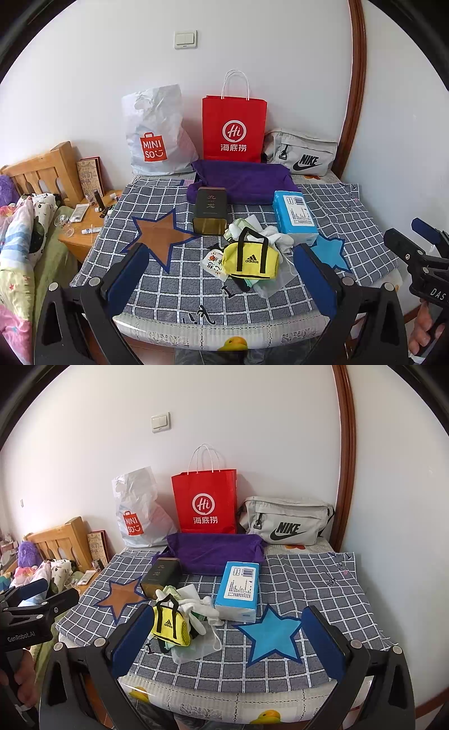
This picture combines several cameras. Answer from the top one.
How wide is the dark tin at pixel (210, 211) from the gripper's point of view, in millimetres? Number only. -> 80
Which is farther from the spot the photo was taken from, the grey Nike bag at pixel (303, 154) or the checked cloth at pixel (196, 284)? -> grey Nike bag
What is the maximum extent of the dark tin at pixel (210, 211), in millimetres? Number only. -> 131
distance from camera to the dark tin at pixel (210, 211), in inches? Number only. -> 15.7
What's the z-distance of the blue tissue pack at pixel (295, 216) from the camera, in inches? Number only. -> 15.7
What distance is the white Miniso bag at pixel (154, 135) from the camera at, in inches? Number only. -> 19.3
